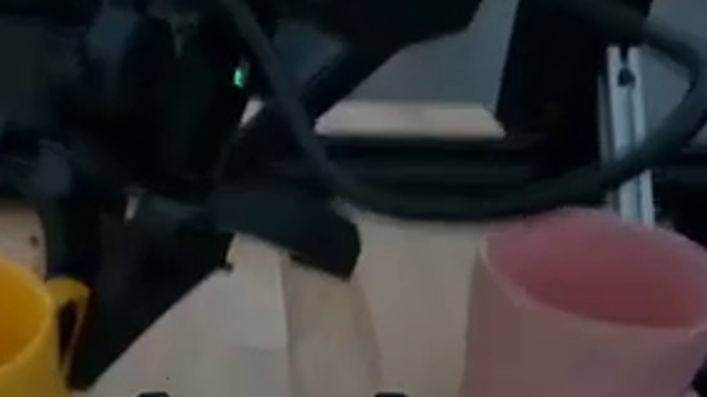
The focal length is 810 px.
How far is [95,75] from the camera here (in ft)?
0.85

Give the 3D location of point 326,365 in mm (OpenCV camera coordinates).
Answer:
(-14, 83, 398)

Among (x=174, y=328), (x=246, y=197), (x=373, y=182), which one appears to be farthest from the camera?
(x=373, y=182)

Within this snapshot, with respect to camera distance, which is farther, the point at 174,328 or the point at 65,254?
the point at 174,328

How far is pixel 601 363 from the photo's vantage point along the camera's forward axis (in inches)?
11.38

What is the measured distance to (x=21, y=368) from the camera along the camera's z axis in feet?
0.77

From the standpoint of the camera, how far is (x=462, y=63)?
125.71 inches

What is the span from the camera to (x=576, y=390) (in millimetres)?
297

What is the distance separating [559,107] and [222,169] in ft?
1.15

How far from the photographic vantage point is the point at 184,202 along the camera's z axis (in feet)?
0.91

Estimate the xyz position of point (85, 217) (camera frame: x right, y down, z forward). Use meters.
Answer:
(-0.101, 0.006, 0.291)

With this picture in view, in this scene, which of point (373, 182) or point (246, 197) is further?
point (373, 182)

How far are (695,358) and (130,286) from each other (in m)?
0.20

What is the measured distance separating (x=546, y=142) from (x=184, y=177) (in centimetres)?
37.1

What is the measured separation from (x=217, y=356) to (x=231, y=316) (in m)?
0.04

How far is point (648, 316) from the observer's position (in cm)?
34.3

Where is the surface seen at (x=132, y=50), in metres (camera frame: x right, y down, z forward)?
(-0.074, -0.049, 0.266)

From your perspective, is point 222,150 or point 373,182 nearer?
point 222,150

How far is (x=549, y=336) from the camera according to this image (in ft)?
0.95

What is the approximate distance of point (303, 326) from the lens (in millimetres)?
426

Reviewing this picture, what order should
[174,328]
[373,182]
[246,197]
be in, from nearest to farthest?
[246,197], [174,328], [373,182]

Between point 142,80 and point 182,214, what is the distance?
4.7 centimetres

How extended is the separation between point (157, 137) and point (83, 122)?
0.03 meters
